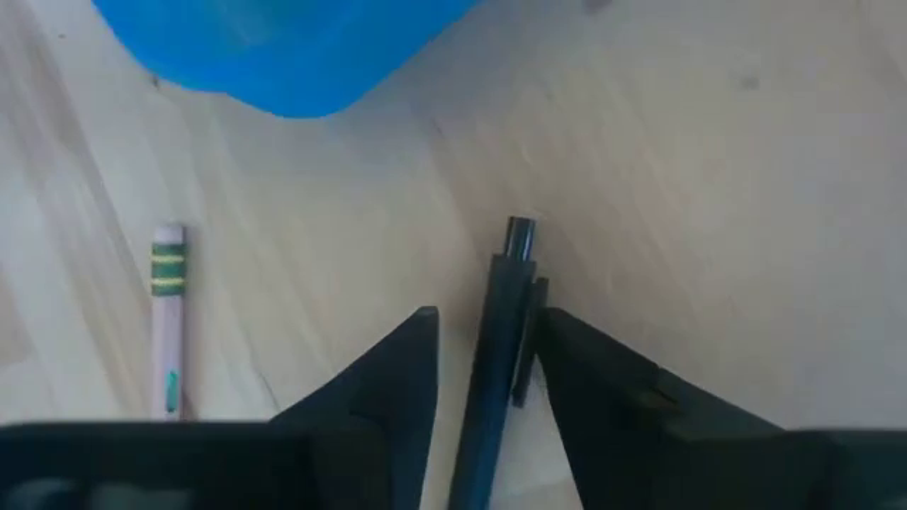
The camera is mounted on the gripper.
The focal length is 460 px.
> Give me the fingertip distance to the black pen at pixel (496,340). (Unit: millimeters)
11
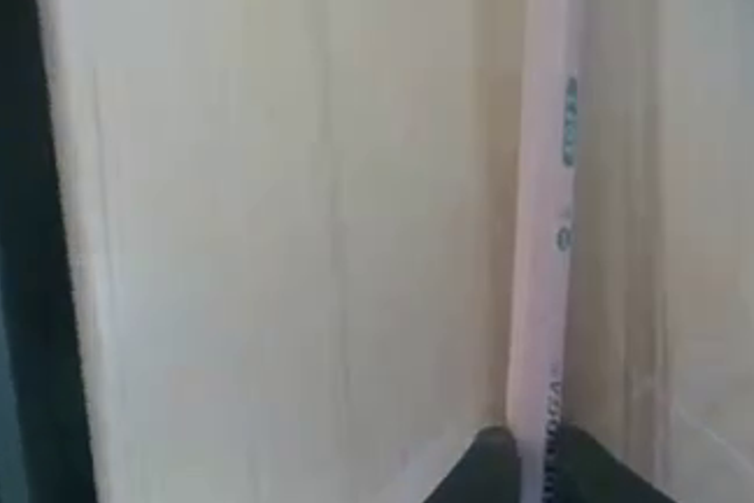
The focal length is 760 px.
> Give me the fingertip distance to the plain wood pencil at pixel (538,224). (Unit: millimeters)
38
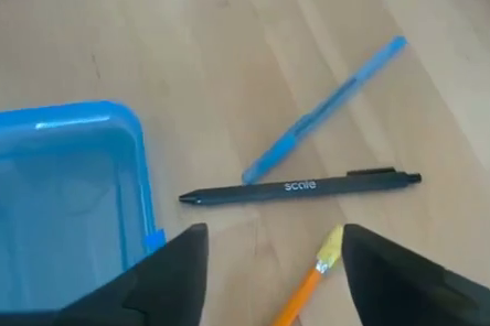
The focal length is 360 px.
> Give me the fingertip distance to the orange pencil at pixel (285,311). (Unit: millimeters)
101
